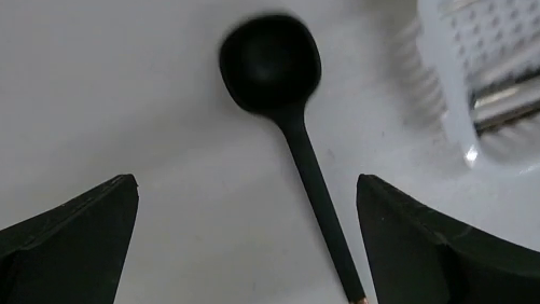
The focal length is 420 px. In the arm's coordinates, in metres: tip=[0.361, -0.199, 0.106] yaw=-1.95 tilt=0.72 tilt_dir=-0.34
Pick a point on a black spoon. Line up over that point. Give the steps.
Black spoon: pixel (270, 60)
Spot straight below the gripper: (254, 141)
Error right in the picture: about 0.009 m
Error up in the picture: about 0.043 m
Picture right, in the arm's axes = (cos(yaw), sin(yaw)) = (cos(-1.95), sin(-1.95)) = (-0.370, -0.929)
Picture up, in the arm's axes = (-sin(yaw), cos(yaw)) = (0.929, -0.370)
Move = error right * picture right + error up * picture up = 0.009 * (-0.370, -0.929) + 0.043 * (0.929, -0.370) = (0.037, -0.024) m
Goal = tip + move = (0.361, -0.199) + (0.037, -0.024) = (0.398, -0.223) m
Distance to move = sqrt(0.037^2 + (-0.024)^2) = 0.044 m
Already lined up (within 0.02 m)? 0.044 >= 0.02, so no
